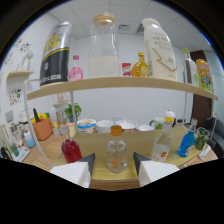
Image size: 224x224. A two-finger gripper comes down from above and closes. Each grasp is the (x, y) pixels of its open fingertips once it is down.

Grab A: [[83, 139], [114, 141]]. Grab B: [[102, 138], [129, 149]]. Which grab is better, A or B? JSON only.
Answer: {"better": "B", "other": "finger_hits_object"}

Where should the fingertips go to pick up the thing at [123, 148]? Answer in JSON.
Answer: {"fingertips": [[99, 144], [134, 143]]}

